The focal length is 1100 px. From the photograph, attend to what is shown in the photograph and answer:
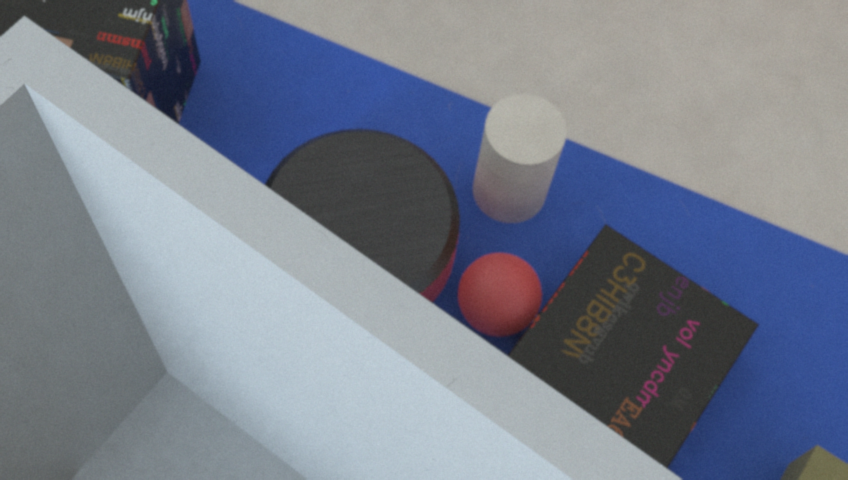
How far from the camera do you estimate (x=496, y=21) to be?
1516 mm

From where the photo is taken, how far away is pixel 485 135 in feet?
1.494

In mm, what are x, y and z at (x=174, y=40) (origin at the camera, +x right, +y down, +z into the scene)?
(-108, -86, 476)

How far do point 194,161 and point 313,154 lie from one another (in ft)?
0.703

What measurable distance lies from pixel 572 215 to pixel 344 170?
0.109 metres

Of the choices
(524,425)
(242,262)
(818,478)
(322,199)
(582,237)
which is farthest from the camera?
(582,237)

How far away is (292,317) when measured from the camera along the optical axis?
26.9 centimetres

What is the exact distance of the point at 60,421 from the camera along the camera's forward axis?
1.291ft

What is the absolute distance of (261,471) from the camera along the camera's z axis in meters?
0.441

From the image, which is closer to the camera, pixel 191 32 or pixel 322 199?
pixel 322 199

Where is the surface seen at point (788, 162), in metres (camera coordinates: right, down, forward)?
(0.479, -0.102, 1.446)

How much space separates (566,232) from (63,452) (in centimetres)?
23.2

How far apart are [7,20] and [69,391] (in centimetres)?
15.5

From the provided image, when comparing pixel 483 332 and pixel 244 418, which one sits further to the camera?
pixel 483 332

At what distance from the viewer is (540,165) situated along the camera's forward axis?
1.480 feet

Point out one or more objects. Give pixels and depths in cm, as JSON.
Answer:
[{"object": "cylinder", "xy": [518, 157], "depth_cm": 44.9}]

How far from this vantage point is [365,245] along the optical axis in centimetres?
45.1

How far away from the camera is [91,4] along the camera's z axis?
1.450 ft
